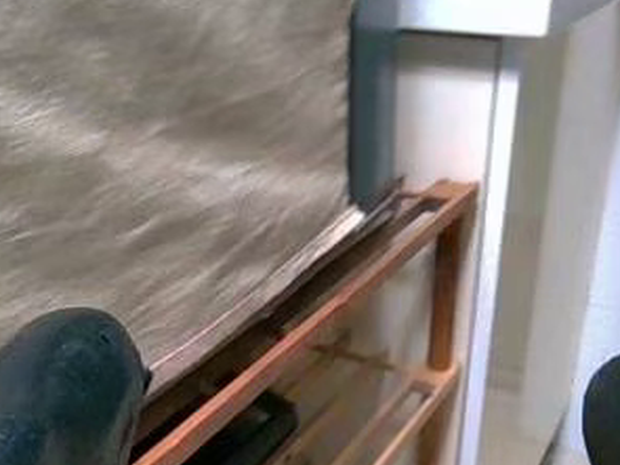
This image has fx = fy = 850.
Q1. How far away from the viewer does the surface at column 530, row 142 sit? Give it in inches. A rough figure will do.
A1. about 28 inches

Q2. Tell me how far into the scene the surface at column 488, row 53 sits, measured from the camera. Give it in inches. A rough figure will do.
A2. about 26 inches

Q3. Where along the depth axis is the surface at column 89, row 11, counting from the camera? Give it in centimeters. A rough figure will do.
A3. about 31 centimeters

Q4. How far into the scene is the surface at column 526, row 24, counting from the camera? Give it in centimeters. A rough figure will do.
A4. about 63 centimeters

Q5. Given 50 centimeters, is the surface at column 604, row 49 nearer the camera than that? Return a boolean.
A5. false

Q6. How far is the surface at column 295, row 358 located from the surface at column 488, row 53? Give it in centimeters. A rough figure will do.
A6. about 32 centimeters

